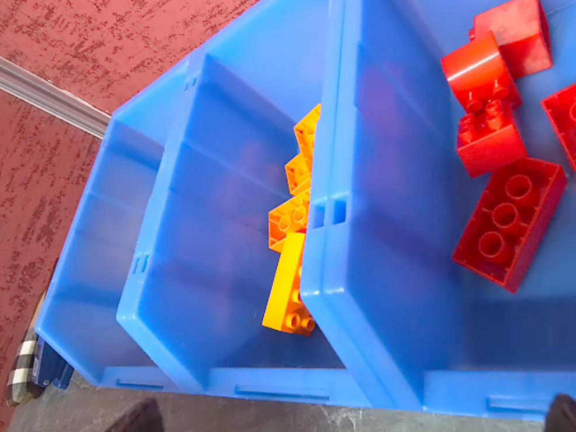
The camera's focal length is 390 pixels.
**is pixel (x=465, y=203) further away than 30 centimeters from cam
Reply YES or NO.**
NO

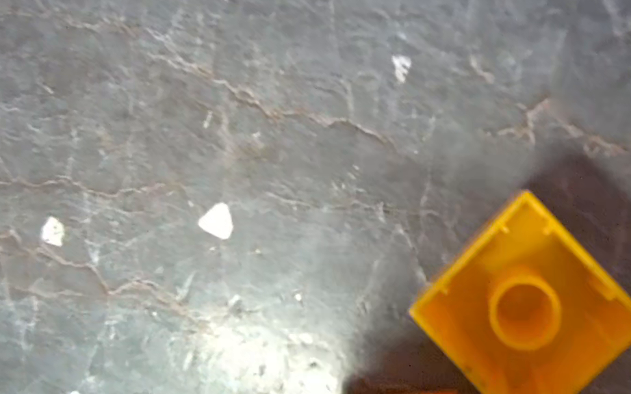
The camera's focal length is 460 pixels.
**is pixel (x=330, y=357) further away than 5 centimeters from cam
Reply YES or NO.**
YES

